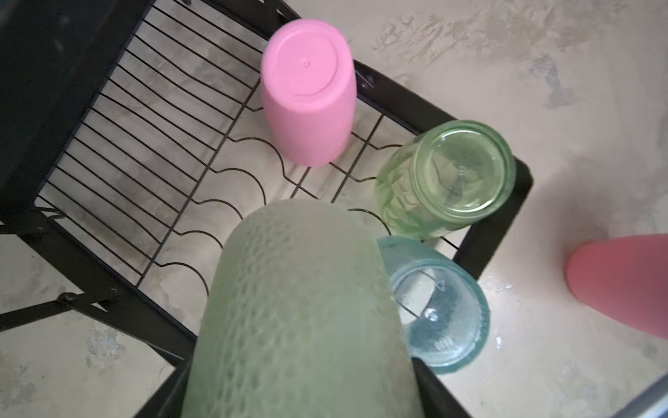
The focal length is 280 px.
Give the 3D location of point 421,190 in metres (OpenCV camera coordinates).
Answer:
(0.055, -0.012, 0.191)

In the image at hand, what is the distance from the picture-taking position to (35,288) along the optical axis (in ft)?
0.919

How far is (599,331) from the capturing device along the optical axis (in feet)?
0.990

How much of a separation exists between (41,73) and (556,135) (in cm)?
39.2

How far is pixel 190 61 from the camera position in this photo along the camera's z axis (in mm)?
301

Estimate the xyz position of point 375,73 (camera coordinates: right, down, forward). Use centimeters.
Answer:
(3.3, -10.6, 24.1)

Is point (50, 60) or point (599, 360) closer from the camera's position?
point (50, 60)

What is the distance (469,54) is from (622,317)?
261 mm

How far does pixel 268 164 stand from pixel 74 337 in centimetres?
28.6

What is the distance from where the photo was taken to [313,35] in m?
0.180

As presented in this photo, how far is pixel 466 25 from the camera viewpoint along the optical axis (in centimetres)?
32.2

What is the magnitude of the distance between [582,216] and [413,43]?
237mm

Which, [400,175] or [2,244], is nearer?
[400,175]

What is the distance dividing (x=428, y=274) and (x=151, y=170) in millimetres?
292

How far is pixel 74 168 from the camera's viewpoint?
0.941 feet

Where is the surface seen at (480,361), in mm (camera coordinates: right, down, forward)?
(143, 141, 295)

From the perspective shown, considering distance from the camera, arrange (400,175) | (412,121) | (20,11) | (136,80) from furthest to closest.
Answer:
(136,80)
(412,121)
(400,175)
(20,11)

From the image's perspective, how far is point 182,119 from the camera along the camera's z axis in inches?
11.48

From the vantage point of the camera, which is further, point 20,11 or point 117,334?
point 117,334

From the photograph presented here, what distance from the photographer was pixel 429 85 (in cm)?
31.5

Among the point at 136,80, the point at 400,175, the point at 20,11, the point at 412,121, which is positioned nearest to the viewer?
the point at 20,11

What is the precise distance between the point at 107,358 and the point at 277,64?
337mm

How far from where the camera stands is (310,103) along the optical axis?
18.0 cm
